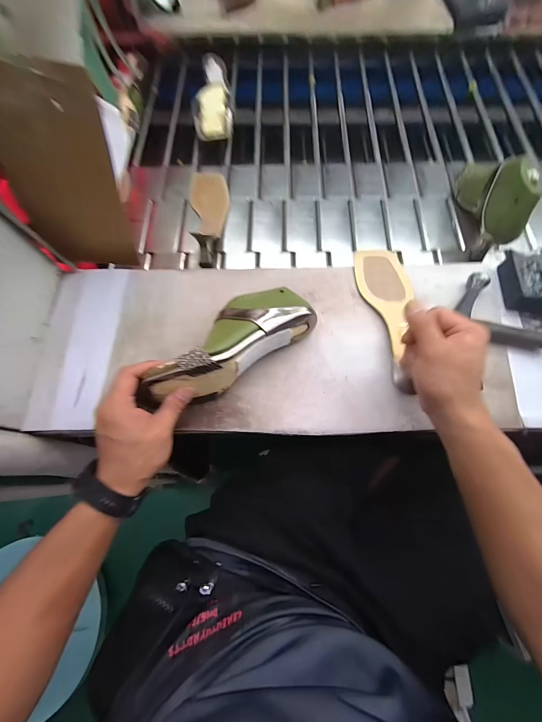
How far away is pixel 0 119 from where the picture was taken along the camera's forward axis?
0.30 m

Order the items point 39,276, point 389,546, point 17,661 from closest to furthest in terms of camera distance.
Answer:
point 17,661, point 39,276, point 389,546

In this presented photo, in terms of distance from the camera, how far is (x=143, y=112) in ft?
2.21

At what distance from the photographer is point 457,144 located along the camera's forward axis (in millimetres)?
643

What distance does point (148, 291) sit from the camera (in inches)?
17.63

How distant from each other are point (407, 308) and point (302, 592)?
1.178 feet

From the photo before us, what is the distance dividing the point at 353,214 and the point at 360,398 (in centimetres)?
37.5

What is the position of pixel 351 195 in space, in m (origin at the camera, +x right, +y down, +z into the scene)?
(0.159, -0.328, 0.590)

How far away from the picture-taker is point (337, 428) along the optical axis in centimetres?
38.2

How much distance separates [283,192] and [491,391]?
1.646ft

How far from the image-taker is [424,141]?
655 mm

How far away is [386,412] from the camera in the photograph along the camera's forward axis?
1.255 feet

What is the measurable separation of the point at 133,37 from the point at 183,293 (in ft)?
2.42

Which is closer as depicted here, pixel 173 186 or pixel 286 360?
pixel 286 360

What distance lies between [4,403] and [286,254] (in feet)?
1.51

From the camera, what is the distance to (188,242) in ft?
1.82

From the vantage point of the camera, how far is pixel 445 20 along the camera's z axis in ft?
2.29

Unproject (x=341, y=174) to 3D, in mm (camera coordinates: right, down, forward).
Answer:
(145, -383, 612)

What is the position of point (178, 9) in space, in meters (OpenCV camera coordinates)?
(-0.230, -0.872, 0.738)

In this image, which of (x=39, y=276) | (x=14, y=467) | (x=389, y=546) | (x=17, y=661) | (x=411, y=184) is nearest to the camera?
(x=17, y=661)

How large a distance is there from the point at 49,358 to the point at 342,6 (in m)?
1.09

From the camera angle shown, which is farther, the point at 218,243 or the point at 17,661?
the point at 218,243

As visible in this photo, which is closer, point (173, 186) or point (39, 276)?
point (39, 276)
